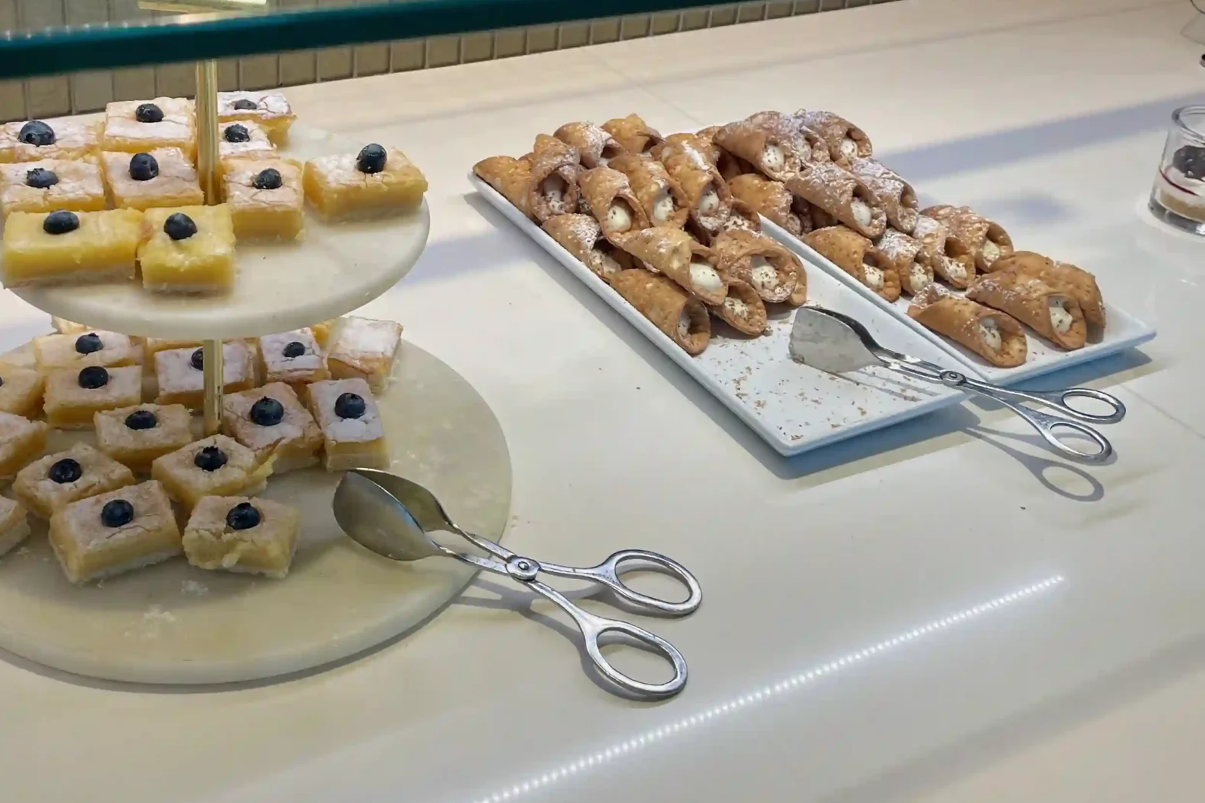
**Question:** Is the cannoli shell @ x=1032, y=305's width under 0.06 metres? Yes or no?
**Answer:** yes

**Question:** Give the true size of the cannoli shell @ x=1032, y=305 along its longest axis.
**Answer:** 0.067 metres

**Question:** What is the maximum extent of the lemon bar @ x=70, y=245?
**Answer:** 0.058 metres

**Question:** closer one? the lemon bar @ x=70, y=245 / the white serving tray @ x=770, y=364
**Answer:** the lemon bar

